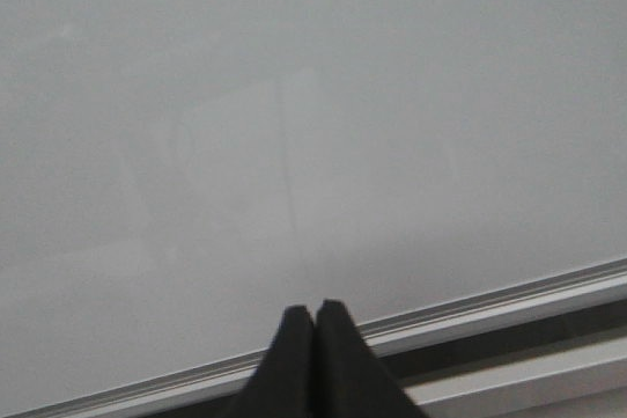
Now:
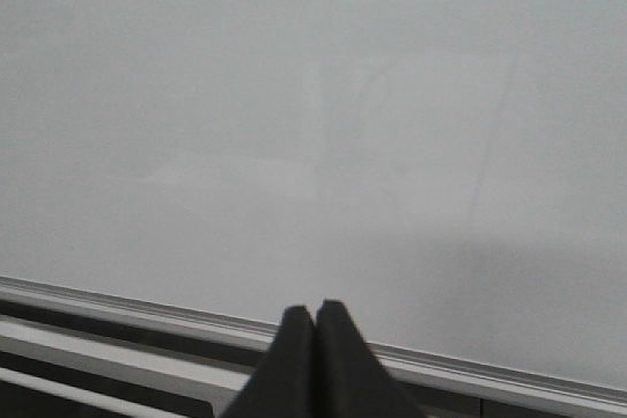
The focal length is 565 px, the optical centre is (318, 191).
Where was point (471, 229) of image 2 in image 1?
[225, 216]
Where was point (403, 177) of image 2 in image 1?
[140, 190]
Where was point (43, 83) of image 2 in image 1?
out of view
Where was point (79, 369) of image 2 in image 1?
out of view
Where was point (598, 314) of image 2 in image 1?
[363, 249]
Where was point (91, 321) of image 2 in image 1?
out of view
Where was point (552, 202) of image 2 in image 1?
[276, 162]
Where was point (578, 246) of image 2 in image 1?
[317, 193]
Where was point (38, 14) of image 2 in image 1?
out of view
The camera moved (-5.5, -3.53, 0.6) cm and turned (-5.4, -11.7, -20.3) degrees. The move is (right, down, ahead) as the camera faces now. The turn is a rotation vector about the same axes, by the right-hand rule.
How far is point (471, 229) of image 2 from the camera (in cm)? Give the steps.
Match in image 1: (225, 216)
Lens distortion: small
Without the rotation = (225, 216) rotated by (5.4, 11.7, 20.3) degrees = (345, 150)
Disparity in x = 345 - 471 = -126 px
Pixels from centre = 345 - 318 = 27 px
Depth = (focal length × move right - pixels from centre × move ahead) / disparity = (565 × (-5.5) - 27 × 0.6) / (-126) = (-3107.5 - 16.2) / (-126) = -3123.7 / (-126) = 24.8 cm
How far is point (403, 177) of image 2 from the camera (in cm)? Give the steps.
Match in image 1: (140, 190)
Lens distortion: small
Without the rotation = (140, 190) rotated by (5.4, 11.7, 20.3) degrees = (278, 99)
Disparity in x = 278 - 403 = -125 px
Pixels from centre = 278 - 318 = -40 px
Depth = (focal length × move right - pixels from centre × move ahead) / disparity = (565 × (-5.5) - (-40) × 0.6) / (-125) = (-3107.5 - (-24)) / (-125) = -3083.5 / (-125) = 24.7 cm
